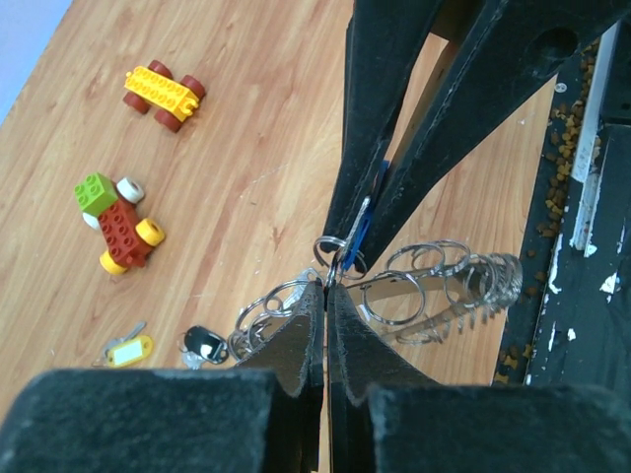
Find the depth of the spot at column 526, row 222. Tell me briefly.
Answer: The spot at column 526, row 222 lies at roughly 31.8 cm from the camera.
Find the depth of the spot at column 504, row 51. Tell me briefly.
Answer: The spot at column 504, row 51 lies at roughly 7.9 cm from the camera.
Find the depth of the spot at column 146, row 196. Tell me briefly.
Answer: The spot at column 146, row 196 lies at roughly 46.8 cm from the camera.
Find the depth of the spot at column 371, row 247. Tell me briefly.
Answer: The spot at column 371, row 247 lies at roughly 12.1 cm from the camera.
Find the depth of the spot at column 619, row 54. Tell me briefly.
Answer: The spot at column 619, row 54 lies at roughly 33.1 cm from the camera.
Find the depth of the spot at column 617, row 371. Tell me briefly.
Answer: The spot at column 617, row 371 lies at roughly 26.4 cm from the camera.
